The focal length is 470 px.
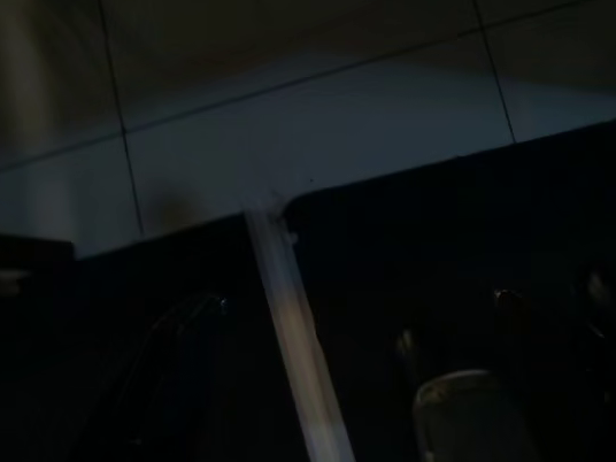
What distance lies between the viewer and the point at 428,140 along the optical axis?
0.689 m

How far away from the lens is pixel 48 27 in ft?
2.780

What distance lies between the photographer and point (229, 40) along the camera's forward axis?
31.18 inches

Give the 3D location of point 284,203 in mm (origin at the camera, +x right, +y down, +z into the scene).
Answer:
(-35, -41, 711)

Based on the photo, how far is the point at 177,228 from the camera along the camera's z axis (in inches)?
29.09

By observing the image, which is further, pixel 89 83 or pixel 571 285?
pixel 89 83

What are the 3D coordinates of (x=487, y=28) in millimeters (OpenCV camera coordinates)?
(270, -304, 701)

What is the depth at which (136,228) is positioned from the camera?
756mm

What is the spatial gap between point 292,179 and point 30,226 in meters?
0.464

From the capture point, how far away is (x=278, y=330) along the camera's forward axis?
27.21 inches

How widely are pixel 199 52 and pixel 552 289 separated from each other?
663mm

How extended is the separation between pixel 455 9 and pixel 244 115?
0.364 m

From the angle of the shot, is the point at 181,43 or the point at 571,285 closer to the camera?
the point at 571,285

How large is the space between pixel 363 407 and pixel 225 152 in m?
0.439

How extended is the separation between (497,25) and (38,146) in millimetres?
778

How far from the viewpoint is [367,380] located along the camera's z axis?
66.5cm

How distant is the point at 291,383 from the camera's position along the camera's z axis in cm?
68.1

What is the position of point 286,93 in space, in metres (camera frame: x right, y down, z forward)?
(-0.033, -0.218, 0.750)

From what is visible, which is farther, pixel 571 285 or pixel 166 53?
pixel 166 53

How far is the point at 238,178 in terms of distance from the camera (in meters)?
0.732

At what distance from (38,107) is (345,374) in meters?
0.696
